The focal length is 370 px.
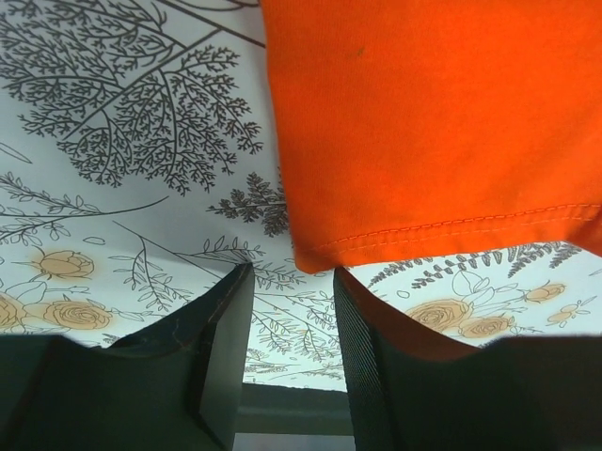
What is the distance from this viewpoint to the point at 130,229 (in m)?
0.13

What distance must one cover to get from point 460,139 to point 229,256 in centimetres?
8.9

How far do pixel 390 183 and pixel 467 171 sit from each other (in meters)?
0.02

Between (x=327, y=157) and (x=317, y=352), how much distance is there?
146 millimetres

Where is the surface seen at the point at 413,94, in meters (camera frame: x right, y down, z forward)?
(0.031, -0.034, 0.094)

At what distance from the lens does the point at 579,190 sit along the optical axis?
12.3 centimetres

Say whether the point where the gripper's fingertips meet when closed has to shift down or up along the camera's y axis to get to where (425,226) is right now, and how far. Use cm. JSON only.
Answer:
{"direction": "up", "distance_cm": 1.9}

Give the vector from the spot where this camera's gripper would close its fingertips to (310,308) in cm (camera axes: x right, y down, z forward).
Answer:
(1.0, 2.0, 2.8)

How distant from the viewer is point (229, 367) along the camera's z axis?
0.325 feet

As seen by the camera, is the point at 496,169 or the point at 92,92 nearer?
the point at 92,92

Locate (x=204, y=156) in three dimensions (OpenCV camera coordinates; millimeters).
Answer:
(-26, -21, 106)

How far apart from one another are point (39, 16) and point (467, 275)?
6.83 inches

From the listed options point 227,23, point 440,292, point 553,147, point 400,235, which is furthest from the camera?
point 440,292

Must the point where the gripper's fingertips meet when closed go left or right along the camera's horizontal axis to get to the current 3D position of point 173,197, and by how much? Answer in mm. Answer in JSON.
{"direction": "left", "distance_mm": 37}

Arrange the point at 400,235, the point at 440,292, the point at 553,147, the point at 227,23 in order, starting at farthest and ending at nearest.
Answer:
the point at 440,292 → the point at 400,235 → the point at 553,147 → the point at 227,23

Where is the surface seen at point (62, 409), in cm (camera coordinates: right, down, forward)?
(-2.2, 1.7, 3.5)

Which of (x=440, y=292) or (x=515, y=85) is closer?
(x=515, y=85)

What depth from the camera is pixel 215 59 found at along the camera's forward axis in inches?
3.37

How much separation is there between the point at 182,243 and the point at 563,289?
0.19 meters

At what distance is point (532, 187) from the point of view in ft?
0.40

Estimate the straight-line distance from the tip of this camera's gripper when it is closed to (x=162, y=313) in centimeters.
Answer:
6.6

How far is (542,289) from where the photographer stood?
18.3 centimetres

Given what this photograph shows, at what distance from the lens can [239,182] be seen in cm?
11.4

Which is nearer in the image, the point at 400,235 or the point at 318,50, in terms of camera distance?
the point at 318,50

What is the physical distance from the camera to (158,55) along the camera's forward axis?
84 mm

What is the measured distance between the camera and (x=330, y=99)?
9.3 cm

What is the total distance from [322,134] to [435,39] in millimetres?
35
